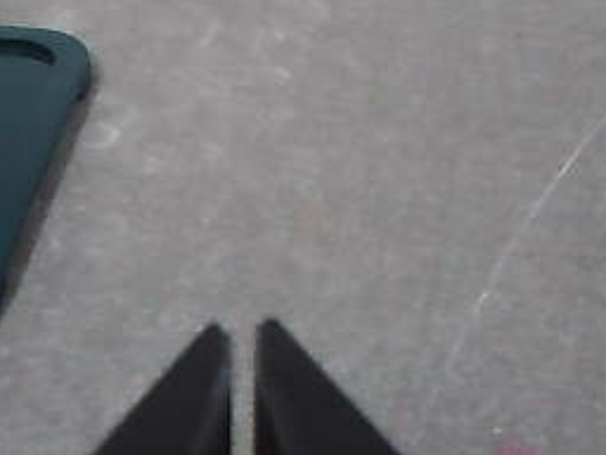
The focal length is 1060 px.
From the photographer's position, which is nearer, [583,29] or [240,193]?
[240,193]

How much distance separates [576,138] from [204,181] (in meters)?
0.128

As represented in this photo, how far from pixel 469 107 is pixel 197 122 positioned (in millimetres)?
96

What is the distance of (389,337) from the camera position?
290mm

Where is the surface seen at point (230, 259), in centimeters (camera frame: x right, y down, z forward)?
(-2.1, 0.9, 30.9)

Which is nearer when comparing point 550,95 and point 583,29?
point 550,95

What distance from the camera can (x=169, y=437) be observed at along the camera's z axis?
0.096 meters

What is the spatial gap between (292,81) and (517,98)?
0.263ft

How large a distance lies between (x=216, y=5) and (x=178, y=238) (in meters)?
0.143

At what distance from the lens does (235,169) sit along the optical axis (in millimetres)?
342

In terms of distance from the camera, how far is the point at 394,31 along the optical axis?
41.6cm

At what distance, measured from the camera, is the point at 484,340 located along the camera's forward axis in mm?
291

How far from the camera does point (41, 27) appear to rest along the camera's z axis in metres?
0.401

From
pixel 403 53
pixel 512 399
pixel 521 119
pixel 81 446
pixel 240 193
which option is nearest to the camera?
pixel 81 446

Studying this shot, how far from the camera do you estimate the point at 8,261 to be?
0.293 meters

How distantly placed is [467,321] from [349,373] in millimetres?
39

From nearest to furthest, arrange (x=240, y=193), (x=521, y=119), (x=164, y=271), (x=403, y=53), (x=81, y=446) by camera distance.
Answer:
1. (x=81, y=446)
2. (x=164, y=271)
3. (x=240, y=193)
4. (x=521, y=119)
5. (x=403, y=53)

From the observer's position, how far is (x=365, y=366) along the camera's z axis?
281mm

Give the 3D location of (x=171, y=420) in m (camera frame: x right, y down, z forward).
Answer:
(-0.012, 0.017, 0.099)

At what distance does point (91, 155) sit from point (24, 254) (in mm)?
50

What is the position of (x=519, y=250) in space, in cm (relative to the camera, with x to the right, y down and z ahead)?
(6.3, 0.6, 32.1)

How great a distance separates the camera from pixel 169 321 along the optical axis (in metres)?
0.289
